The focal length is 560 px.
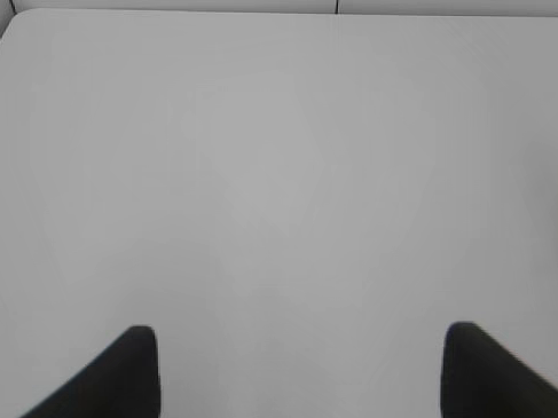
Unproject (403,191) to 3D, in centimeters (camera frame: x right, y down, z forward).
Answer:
(11.4, -1.6, 51.0)

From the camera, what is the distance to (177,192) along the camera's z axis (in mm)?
498

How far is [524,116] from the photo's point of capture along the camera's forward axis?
0.594m

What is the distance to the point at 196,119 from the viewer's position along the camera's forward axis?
569 millimetres

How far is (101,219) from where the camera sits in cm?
47.3

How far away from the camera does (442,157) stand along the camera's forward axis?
54.4 cm

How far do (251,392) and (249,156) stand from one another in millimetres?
234

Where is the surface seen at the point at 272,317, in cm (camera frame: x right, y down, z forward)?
(-0.5, 8.0, 41.5)

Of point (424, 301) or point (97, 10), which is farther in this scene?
point (97, 10)

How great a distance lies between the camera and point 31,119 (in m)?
0.556

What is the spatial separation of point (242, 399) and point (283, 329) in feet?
0.194

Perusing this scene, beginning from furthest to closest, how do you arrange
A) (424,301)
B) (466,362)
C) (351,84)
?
1. (351,84)
2. (424,301)
3. (466,362)

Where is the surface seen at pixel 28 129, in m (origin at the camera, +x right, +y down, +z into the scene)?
(-0.239, -0.075, 0.545)

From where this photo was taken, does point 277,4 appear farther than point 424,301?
Yes

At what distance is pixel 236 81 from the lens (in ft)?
2.026

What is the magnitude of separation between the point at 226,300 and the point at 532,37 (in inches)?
21.06

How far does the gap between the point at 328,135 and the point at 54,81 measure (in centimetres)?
29.4

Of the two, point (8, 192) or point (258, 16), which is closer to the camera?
point (8, 192)

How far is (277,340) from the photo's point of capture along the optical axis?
40.3cm

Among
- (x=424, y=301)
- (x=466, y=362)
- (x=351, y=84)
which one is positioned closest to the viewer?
(x=466, y=362)

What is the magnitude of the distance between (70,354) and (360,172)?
0.952ft

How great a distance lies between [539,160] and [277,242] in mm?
278

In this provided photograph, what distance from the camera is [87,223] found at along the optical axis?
0.468 meters
